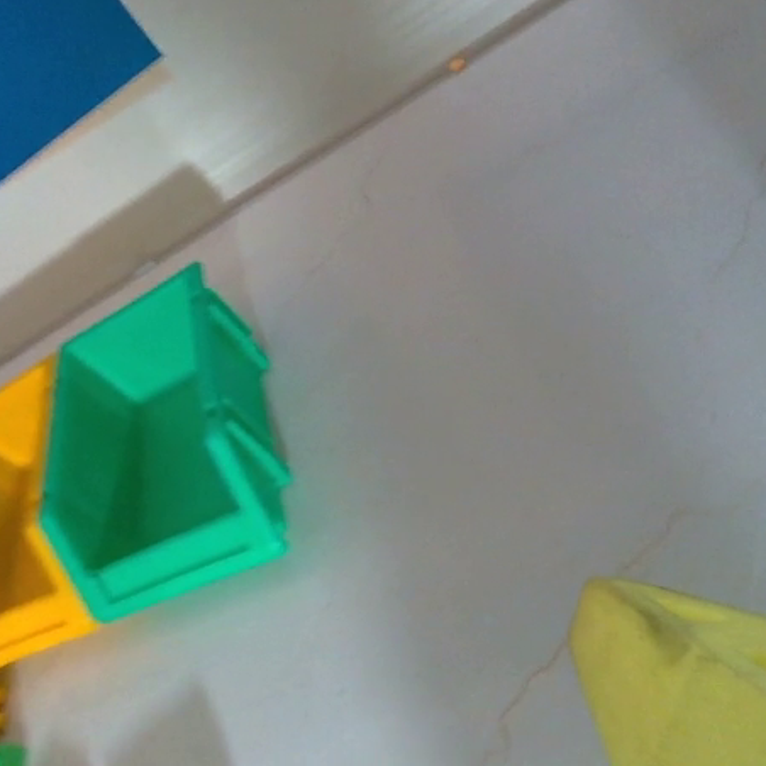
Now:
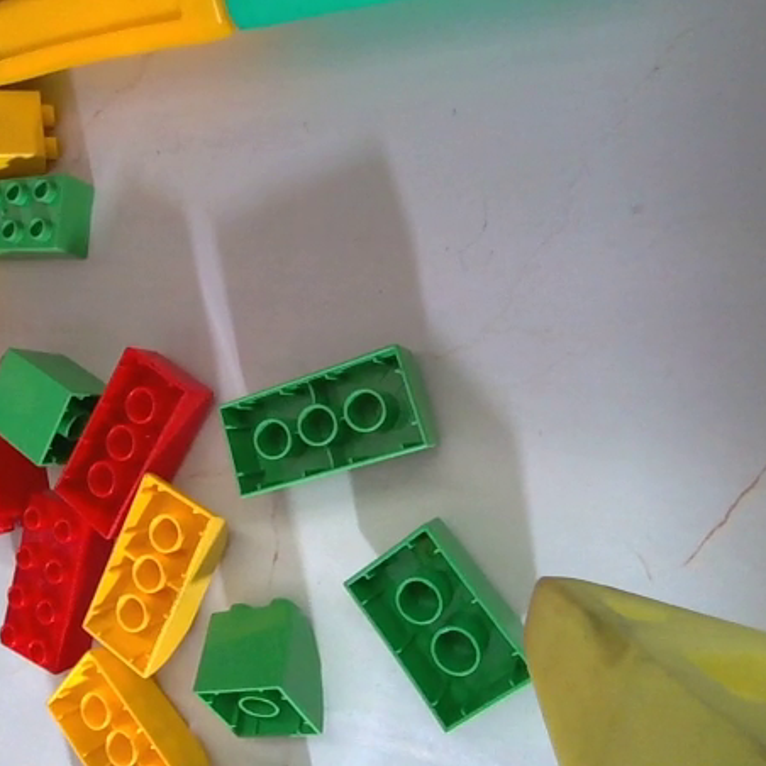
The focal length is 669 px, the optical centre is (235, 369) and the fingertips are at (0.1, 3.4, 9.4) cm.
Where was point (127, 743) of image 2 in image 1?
out of view
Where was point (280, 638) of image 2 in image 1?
out of view
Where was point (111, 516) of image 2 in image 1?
out of view
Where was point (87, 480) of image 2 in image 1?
out of view
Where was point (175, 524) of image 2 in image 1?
out of view
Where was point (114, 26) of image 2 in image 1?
[29, 635]
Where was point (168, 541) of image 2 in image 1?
out of view
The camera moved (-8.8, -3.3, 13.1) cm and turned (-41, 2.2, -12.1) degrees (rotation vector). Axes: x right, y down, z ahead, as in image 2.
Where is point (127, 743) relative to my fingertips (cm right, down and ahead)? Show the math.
Same point in image 1: out of view, so can't triangulate
Estimated depth ~ 23.7 cm
Right of the camera ~ -3.9 cm
Down from the camera ~ 13.4 cm
Offset = (right, down, depth) - fingertips = (-3.9, 13.4, 23.7) - (0.1, 3.4, 9.4) = (-4.0, 10.0, 14.3) cm
If I closed now, would that point be between the fingertips? no
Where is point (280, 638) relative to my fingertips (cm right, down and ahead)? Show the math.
Same point in image 1: out of view, so can't triangulate
Estimated depth ~ 21.2 cm
Right of the camera = (x - centre x) * depth / focal length = (280 - 235) * 21.2 / 669 = 1.4 cm
Down from the camera = (y - centre y) * depth / focal length = (638 - 369) * 21.2 / 669 = 8.5 cm
Offset = (right, down, depth) - fingertips = (1.4, 8.5, 21.2) - (0.1, 3.4, 9.4) = (1.3, 5.1, 11.8) cm
If I closed now, would that point be between the fingertips? no
